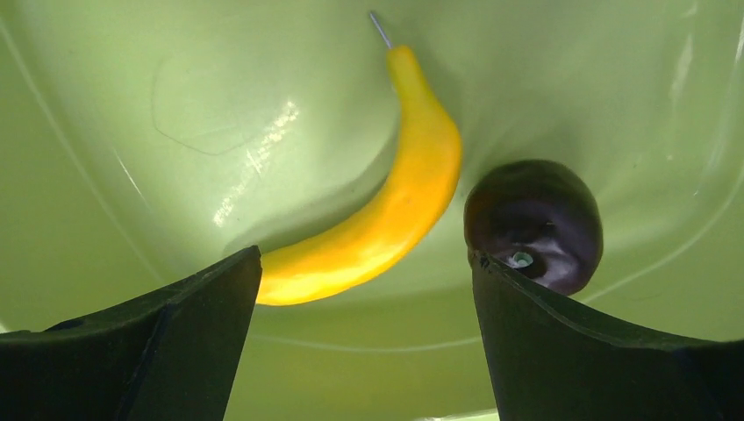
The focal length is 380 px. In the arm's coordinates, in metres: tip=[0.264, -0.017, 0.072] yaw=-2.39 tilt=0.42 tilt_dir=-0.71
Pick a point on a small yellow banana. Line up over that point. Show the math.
Small yellow banana: at (334, 260)
Where the gripper would land: (370, 213)
Error right in the image: about -0.018 m
Error up in the image: about -0.023 m
Image right, in the arm's axes = (cos(yaw), sin(yaw)) = (cos(-2.39), sin(-2.39)) = (-0.731, -0.683)
Image up, in the arm's axes = (-sin(yaw), cos(yaw)) = (0.683, -0.731)
Move = error right * image right + error up * image up = -0.018 * (-0.731, -0.683) + (-0.023) * (0.683, -0.731) = (-0.003, 0.029) m
Goal = tip + move = (0.264, -0.017) + (-0.003, 0.029) = (0.261, 0.012) m
Length of the move = sqrt((-0.003)^2 + 0.029^2) = 0.029 m
Lined up to begin with (within 0.02 m)? 0.029 >= 0.02, so no
